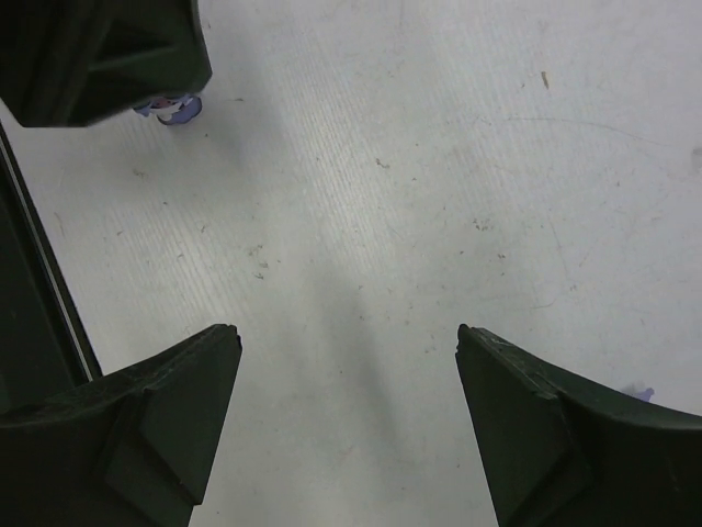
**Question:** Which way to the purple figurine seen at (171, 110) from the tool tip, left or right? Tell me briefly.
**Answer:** My answer: left.

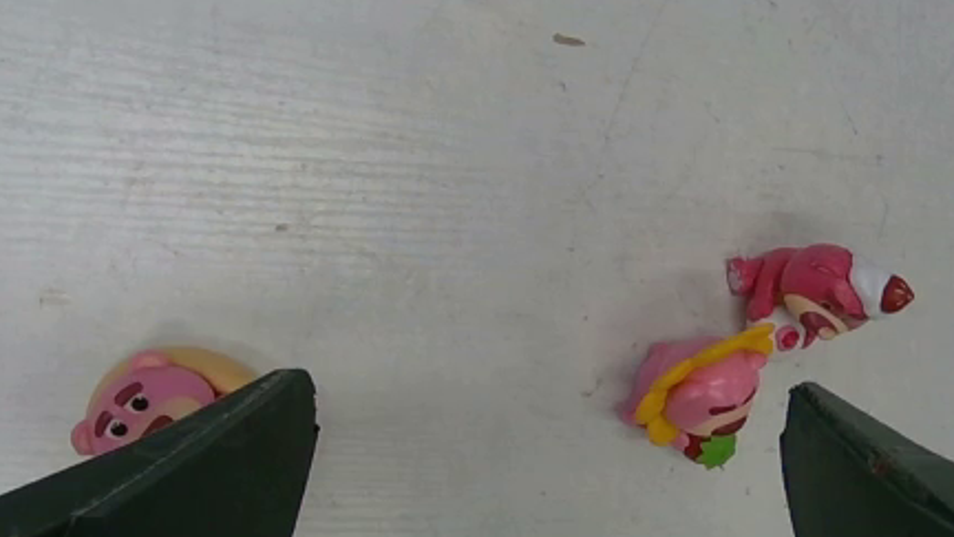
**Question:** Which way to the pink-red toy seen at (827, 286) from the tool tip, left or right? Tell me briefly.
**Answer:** My answer: right.

